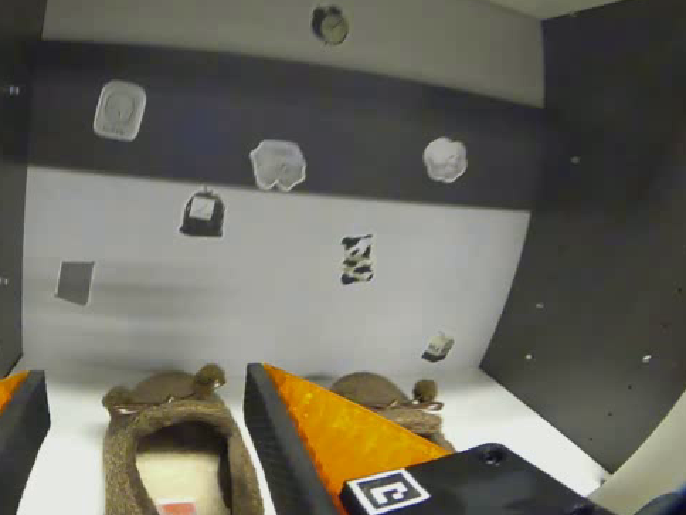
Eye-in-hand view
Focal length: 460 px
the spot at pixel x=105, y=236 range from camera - 12.6 inches
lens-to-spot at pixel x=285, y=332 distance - 15.9 inches
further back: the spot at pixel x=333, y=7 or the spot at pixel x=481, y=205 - the spot at pixel x=481, y=205
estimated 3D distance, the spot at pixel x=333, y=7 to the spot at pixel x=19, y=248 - 13.5 inches
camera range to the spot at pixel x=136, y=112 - 11.7 inches
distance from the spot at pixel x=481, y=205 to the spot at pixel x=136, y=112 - 12.9 inches
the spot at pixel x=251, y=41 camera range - 12.2 inches
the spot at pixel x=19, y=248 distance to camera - 11.4 inches
